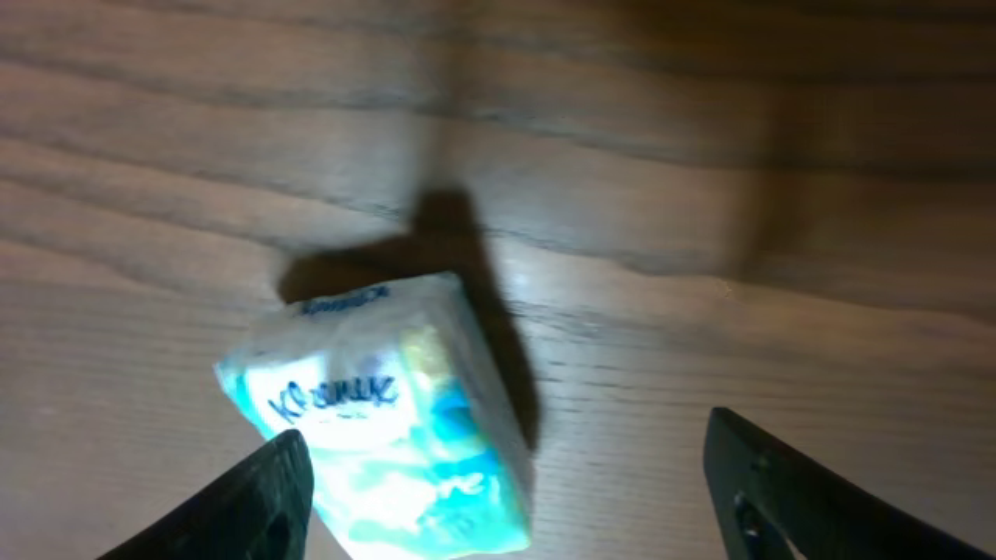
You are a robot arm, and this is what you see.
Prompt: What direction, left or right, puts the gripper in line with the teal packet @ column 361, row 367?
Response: Left, judging by the image.

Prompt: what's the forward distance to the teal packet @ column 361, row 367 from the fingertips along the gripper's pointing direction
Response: 1.2 cm from the fingertips.

